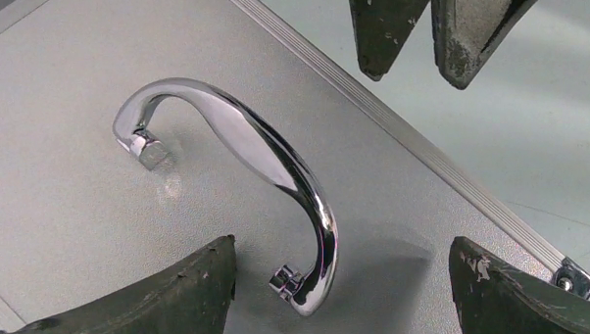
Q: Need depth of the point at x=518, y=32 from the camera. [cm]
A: 36.8 cm
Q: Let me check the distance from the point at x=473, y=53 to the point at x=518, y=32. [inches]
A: 11.2 in
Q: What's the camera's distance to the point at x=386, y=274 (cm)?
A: 14.8 cm
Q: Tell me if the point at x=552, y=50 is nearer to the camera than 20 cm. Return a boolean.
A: False
